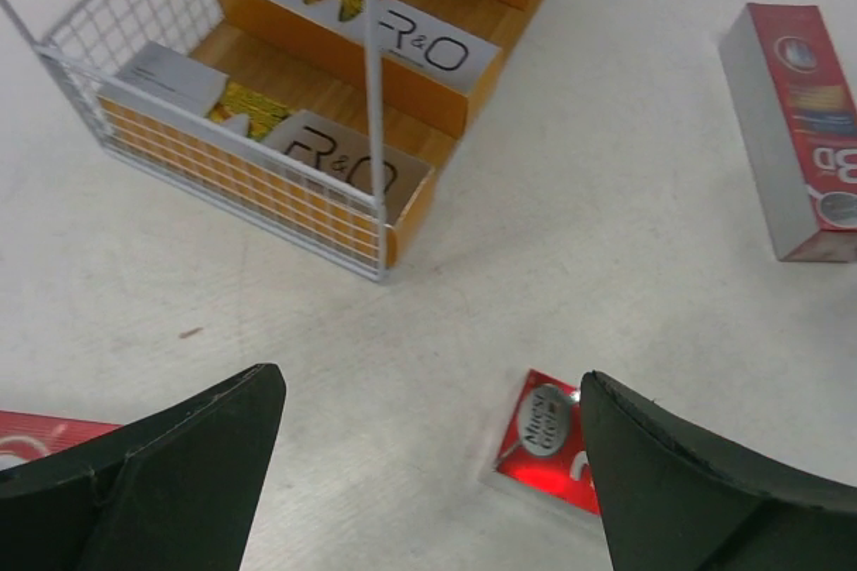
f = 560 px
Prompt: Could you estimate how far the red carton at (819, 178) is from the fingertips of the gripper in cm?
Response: 32.8cm

